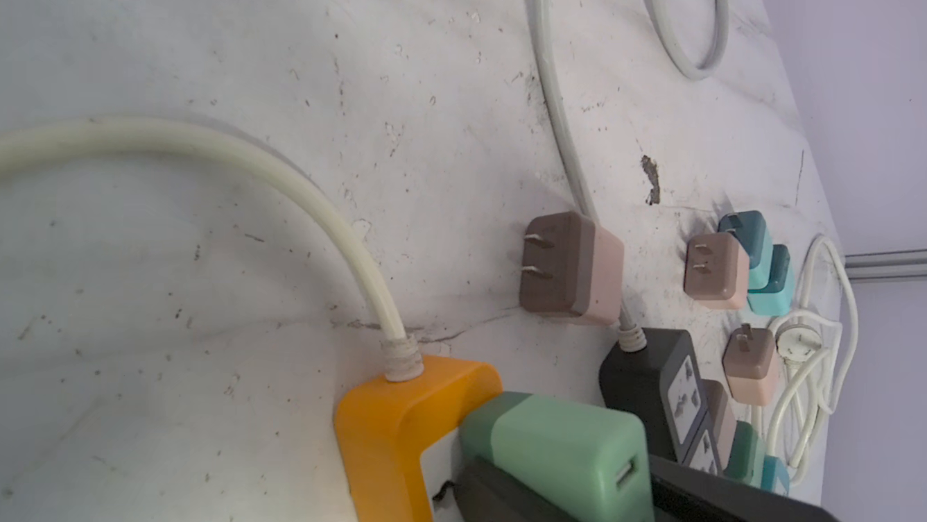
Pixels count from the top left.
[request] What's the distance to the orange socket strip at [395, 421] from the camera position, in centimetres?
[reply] about 13.2 centimetres
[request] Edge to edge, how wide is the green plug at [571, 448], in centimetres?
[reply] about 2.8 centimetres
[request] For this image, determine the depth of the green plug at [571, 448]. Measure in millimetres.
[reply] about 116 millimetres
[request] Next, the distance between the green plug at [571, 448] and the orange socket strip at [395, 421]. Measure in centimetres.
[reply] about 4.7 centimetres
